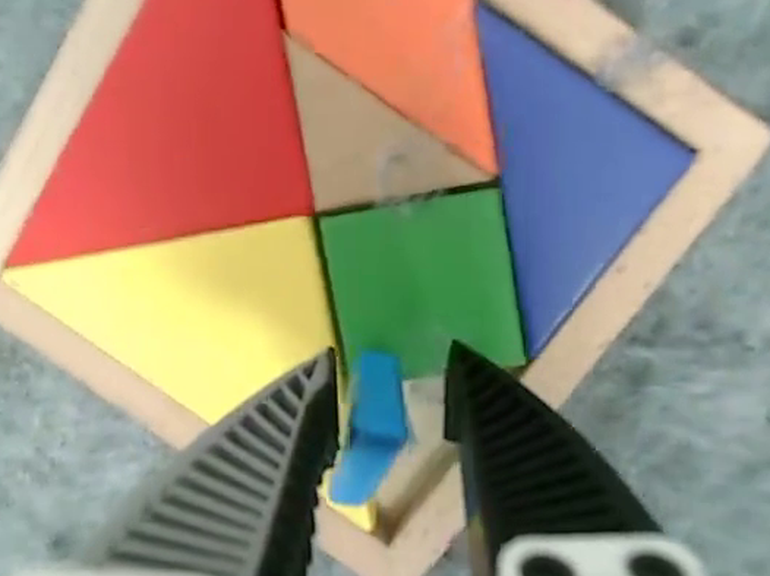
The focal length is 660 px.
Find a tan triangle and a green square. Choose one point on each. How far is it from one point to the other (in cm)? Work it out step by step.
Tan triangle: at (368, 154), depth ~ 12.7 cm
Green square: at (419, 269), depth ~ 13.1 cm
Offset across the image ~ 2.4 cm
Depth offset = 13.1 - 12.7 = 0.4 cm
Total distance = sqrt(offset across the image**2 + depth offset**2) = sqrt(2.4**2 + 0.4**2) = 2.4 cm
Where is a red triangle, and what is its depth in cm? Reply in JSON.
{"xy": [185, 146], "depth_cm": 13.1}
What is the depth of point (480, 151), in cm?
12.5
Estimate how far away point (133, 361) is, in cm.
14.1
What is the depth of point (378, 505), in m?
0.144
